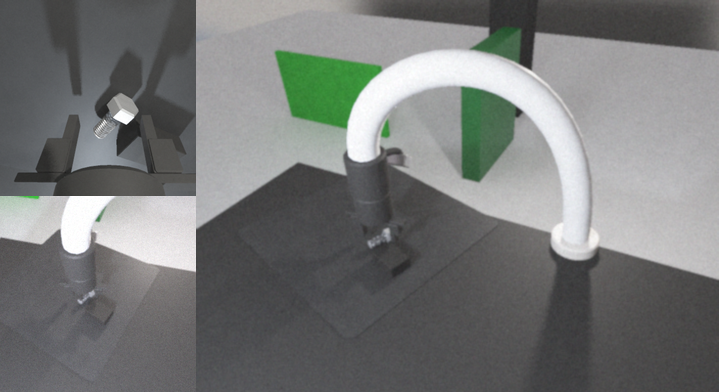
depth from camera for the box at (134, 144)
[inches] Leave out the unit.
Answer: 5.9
What's the range from the camera to point (127, 20)? [inches] Leave out the unit.
Answer: 4.1
Estimate the camera's range to point (34, 170). [inches] Leave out the unit.
Answer: 9.7
